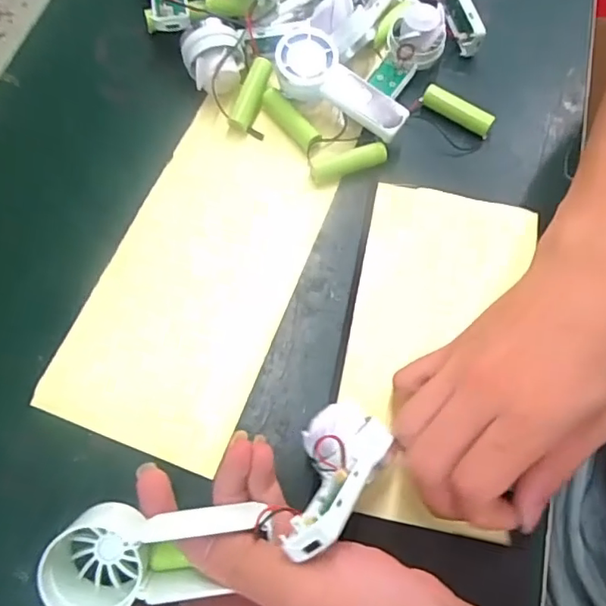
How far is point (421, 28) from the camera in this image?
1.200 feet

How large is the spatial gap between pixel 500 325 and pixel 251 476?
13.8 cm

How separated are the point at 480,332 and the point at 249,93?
217mm

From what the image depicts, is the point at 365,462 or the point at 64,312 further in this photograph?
the point at 64,312

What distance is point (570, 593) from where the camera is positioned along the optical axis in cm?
37.9

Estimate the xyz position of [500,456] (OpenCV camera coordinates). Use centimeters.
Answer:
(8.4, 6.5, 23.3)

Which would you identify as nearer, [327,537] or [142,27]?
[327,537]

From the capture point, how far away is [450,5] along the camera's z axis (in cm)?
40.5

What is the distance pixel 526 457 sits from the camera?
9.13 inches

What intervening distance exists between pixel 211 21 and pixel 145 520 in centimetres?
29.5

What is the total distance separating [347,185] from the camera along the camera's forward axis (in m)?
0.354

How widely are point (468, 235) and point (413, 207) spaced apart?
0.041m

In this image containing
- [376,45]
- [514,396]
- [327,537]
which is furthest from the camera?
[376,45]

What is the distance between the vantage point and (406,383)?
28.7 cm

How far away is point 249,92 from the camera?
36.4 cm

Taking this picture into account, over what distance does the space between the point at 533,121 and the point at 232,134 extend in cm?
20.9

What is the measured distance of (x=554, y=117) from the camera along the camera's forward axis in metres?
0.385

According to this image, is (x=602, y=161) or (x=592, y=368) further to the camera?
(x=602, y=161)

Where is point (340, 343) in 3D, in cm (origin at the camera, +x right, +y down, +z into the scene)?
(2.2, 2.3, 31.8)

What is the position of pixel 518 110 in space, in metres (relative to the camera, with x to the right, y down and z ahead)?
(0.152, -0.135, 0.387)

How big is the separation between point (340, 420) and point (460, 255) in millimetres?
165

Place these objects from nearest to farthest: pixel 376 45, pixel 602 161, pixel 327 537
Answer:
pixel 327 537, pixel 602 161, pixel 376 45

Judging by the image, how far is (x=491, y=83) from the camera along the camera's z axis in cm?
39.6
